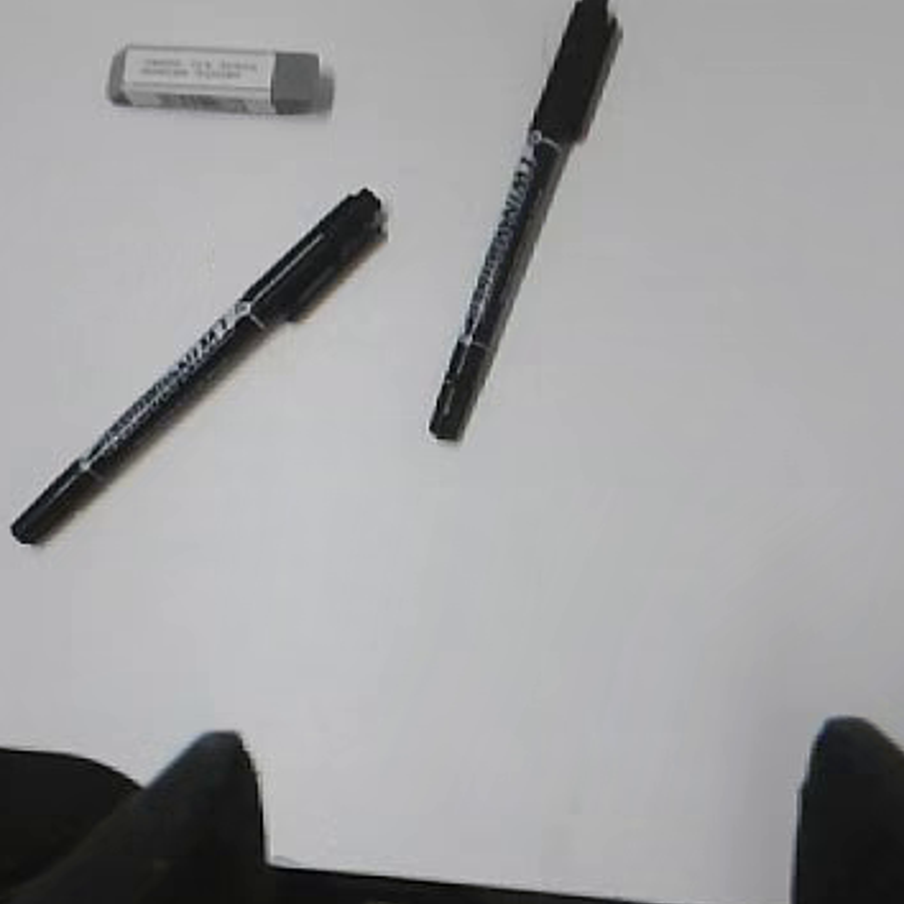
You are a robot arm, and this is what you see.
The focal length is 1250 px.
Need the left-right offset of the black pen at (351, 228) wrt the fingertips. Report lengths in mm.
Left: 46 millimeters
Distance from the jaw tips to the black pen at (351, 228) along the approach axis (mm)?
~263 millimeters
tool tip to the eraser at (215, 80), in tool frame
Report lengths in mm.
Left: 86 millimeters, up: 50 millimeters, forward: 291 millimeters
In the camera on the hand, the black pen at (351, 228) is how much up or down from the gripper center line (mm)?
Up: 13 millimeters
